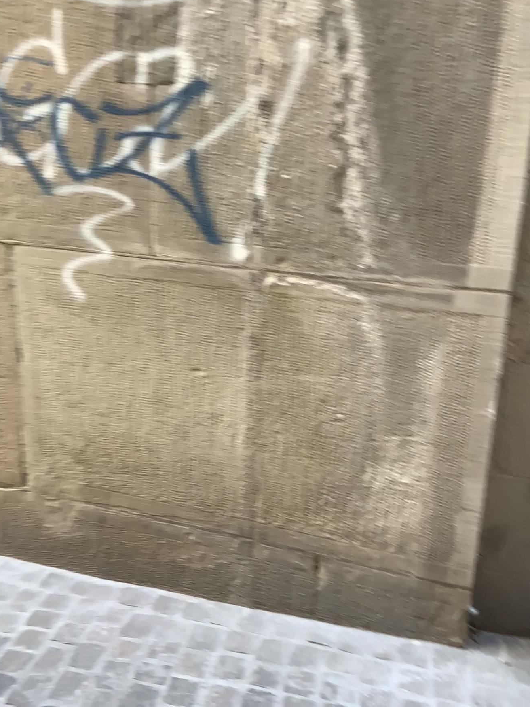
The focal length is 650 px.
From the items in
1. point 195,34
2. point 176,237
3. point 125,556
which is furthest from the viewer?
point 125,556

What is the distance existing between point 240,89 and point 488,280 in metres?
0.84

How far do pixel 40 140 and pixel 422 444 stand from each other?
1466 mm

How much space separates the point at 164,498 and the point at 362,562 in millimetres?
686

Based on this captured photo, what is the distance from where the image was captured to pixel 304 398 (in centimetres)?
194

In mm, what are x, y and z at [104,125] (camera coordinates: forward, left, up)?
(1889, 473, 669)

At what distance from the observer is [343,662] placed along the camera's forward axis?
1.97 meters

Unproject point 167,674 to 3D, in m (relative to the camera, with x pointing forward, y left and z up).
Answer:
(1.92, 0.29, -0.94)

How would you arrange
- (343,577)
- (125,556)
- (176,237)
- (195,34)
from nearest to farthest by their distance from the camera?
(195,34), (176,237), (343,577), (125,556)

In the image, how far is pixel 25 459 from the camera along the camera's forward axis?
2357 millimetres

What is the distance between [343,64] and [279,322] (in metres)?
0.72

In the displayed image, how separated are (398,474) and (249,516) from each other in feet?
1.71

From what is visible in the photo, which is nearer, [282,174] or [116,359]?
[282,174]

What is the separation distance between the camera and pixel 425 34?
5.14 feet

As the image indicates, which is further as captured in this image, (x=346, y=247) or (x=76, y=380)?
(x=76, y=380)

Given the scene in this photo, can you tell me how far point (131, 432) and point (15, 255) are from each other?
0.69 m

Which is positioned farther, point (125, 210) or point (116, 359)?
point (116, 359)

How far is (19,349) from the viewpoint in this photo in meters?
2.22

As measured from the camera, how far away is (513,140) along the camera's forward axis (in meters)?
1.58

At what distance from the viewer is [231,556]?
2188mm

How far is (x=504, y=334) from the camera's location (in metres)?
1.82

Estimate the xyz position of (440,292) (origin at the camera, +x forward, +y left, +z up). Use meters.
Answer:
(1.73, -0.47, 0.17)

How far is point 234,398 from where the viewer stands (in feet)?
6.61
